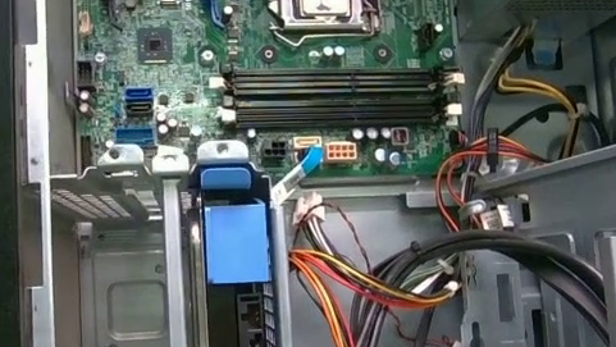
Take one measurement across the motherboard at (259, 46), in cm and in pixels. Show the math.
Real size: about 24.8 cm
Edge pixels: (77, 46), (452, 46)
Size in the image = 452 - 77 = 375 px
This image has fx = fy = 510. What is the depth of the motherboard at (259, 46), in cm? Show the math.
Depth = focal length * real size / size in the image = 510 * 24.8 / 375 = 33.7 cm
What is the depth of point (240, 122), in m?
0.317
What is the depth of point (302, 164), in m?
0.274
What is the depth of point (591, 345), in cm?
23.4
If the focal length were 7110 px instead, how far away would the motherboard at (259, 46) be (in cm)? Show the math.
Depth = focal length * real size / size in the image = 7110 * 24.8 / 375 = 470.2 cm
